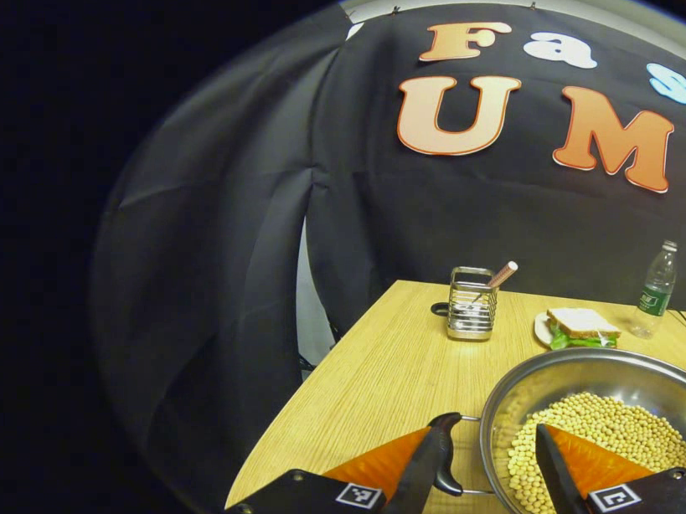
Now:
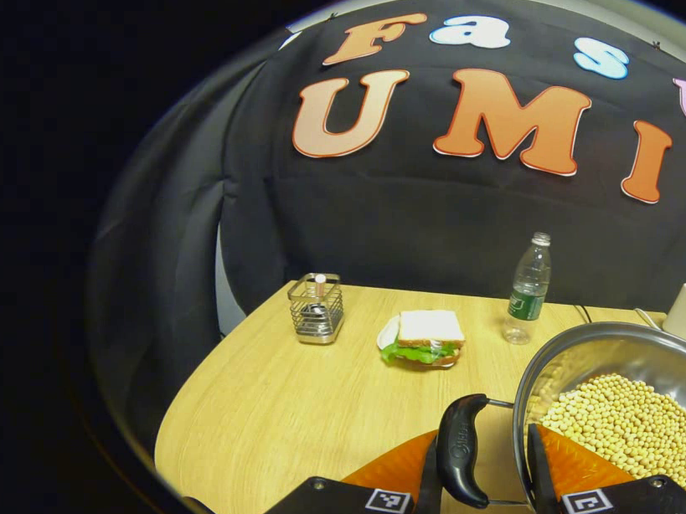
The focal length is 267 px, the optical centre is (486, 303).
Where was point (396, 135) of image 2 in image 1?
[512, 141]
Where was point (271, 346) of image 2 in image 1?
[416, 343]
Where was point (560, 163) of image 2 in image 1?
[656, 181]
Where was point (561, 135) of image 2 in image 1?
[655, 156]
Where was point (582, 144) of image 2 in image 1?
[670, 164]
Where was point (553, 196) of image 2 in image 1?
[648, 210]
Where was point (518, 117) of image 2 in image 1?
[621, 137]
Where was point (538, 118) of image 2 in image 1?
[636, 139]
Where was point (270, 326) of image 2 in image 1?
[402, 324]
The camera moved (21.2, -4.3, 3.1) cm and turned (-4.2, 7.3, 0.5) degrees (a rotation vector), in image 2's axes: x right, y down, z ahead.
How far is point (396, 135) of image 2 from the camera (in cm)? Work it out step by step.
In image 1: (512, 141)
Lens distortion: too large to triangulate
Estimated depth ≈ 49.0 cm
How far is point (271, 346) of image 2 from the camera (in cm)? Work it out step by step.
In image 1: (416, 343)
Lens distortion: too large to triangulate
Estimated depth ≈ 34.2 cm
